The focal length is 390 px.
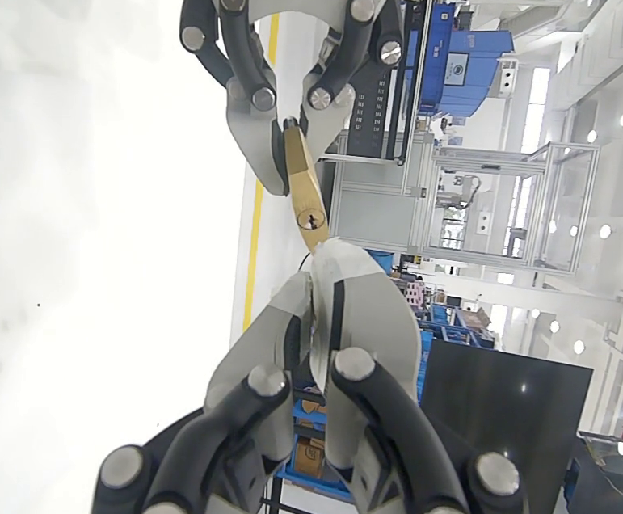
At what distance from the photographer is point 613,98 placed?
207.79 inches

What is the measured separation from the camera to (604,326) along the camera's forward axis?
4.885 metres

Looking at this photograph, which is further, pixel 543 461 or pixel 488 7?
pixel 488 7

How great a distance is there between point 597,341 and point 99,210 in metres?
6.177

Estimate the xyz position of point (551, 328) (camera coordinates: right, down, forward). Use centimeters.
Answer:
(353.2, 102.9, 564.1)

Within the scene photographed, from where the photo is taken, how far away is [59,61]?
252 mm

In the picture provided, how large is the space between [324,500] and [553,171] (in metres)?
3.165

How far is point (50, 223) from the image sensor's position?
0.264 meters

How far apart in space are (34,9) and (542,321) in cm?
664.6

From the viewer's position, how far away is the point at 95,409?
330mm

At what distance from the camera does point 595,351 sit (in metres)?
4.964

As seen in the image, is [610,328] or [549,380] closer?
[549,380]

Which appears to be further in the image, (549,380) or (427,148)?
(427,148)

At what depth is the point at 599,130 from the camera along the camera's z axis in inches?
217.77

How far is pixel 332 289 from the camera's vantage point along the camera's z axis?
0.350 ft

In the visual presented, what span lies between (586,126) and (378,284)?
23.696 feet

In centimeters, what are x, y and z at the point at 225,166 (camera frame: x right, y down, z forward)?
(-10.3, -11.3, 47.7)

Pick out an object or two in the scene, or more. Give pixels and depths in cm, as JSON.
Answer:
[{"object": "brass padlock", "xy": [304, 191], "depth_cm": 17.8}]
